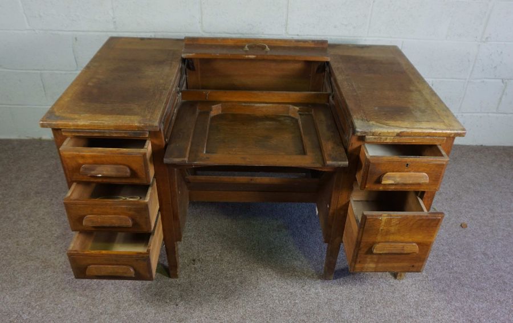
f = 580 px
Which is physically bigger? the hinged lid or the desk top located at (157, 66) The desk top
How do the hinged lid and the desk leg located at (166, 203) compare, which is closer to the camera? The desk leg
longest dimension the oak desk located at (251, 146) 5.1 feet
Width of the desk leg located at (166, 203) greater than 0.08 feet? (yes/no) Yes
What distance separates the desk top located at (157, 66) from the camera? 7.8 feet
